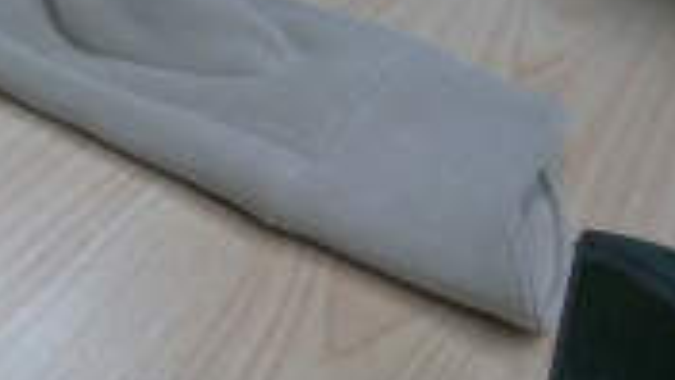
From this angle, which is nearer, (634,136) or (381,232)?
(381,232)

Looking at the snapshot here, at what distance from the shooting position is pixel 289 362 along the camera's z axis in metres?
0.158

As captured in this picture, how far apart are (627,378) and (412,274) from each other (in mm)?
89

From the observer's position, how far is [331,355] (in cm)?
16.2

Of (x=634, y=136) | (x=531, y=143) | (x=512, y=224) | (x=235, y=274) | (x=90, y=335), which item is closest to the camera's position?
(x=90, y=335)

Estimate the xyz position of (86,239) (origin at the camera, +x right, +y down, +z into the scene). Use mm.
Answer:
(-52, 10, 168)

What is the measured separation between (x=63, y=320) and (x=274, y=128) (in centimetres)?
7.6

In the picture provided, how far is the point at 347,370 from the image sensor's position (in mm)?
161

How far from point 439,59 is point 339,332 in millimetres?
104

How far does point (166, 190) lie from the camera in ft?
0.612

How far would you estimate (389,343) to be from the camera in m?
0.169

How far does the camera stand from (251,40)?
0.726 ft

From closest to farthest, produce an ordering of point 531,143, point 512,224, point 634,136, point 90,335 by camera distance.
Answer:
point 90,335, point 512,224, point 531,143, point 634,136

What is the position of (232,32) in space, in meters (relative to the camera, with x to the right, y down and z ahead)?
(-0.028, -0.041, 0.220)

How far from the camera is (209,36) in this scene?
218mm

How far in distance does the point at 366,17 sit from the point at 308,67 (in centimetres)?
4.9

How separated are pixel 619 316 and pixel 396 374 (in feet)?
0.245

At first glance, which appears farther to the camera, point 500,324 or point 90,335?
point 500,324

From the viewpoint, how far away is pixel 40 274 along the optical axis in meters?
0.158

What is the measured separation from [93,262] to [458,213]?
8.1cm

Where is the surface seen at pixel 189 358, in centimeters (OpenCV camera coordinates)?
(-2.7, 3.1, 15.2)

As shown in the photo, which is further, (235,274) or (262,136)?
(262,136)

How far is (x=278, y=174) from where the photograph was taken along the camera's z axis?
19.0cm
